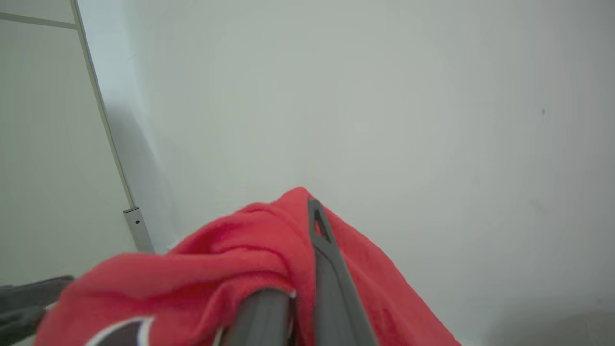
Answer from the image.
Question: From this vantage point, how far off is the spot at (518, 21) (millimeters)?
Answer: 325 mm from the camera.

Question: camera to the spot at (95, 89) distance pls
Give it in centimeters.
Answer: That's 61.1 cm.

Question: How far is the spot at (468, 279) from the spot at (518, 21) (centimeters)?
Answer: Around 47.7 cm, point to point.

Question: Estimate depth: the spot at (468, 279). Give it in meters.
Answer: Maybe 0.500 m.

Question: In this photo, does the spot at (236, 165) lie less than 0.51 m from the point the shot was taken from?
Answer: no

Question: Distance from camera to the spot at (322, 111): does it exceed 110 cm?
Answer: no

